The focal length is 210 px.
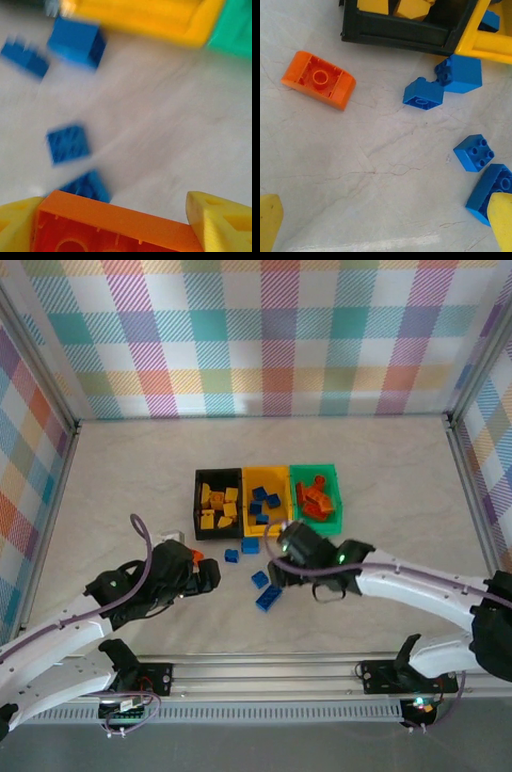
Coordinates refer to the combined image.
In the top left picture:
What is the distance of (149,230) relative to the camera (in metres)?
0.075

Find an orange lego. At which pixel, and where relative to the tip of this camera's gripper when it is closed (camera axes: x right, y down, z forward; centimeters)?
[113,225], offset (0.1, 0.0, -2.0)

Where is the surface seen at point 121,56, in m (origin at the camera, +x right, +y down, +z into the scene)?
(-0.005, -0.067, 0.197)

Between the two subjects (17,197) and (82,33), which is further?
(17,197)

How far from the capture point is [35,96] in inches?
8.05

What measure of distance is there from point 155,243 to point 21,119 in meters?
0.185

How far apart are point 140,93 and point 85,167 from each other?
8.6 cm

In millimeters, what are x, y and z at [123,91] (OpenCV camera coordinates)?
(-2, -32, 194)

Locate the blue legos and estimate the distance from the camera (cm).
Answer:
(67,144), 17.5 cm

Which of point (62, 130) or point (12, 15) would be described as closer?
point (62, 130)

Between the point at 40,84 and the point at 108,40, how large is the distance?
0.267 feet

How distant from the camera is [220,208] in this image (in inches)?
3.00

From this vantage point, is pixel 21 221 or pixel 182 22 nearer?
pixel 21 221

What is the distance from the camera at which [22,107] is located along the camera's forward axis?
8.09 inches

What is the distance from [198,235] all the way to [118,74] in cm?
15.0

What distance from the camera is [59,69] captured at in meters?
0.203

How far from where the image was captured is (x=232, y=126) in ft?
0.590

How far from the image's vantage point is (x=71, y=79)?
0.201m

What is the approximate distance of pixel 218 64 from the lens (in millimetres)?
185
